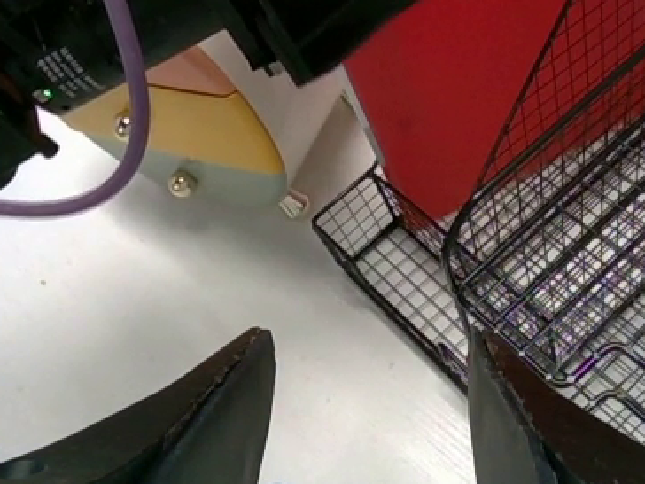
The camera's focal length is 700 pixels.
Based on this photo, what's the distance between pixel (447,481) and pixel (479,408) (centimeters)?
It comes to 35.4 cm.
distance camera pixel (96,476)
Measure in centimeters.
The depth is 7.3 cm.
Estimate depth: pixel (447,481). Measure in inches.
Roughly 17.9 in.
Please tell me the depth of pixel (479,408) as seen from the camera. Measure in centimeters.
I'd say 12.8 cm.
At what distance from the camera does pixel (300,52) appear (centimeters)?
35.3 cm from the camera.
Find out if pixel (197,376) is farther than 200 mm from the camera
no
